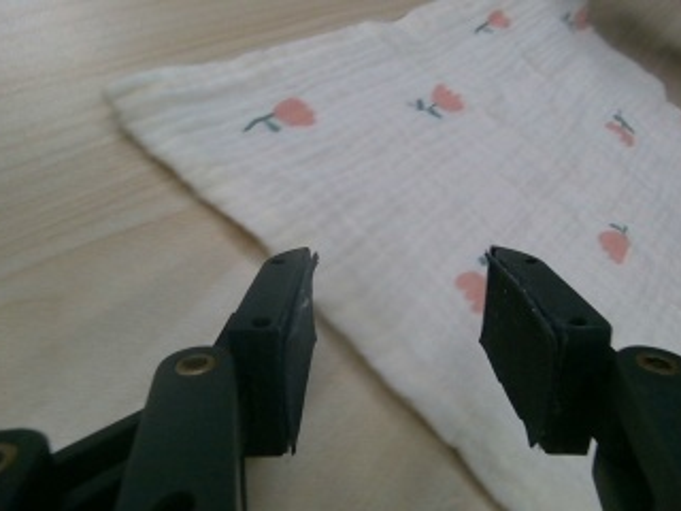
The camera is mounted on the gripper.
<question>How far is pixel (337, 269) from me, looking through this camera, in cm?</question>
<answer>Maybe 15.0 cm.</answer>
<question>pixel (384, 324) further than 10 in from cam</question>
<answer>No</answer>
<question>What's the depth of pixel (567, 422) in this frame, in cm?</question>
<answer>Depth: 7.2 cm.</answer>
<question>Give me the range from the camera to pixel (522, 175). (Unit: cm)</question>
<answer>I'd estimate 20.2 cm.</answer>
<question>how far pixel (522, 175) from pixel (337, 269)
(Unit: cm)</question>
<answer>Looks like 10.5 cm.</answer>
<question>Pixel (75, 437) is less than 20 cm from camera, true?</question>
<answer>Yes</answer>
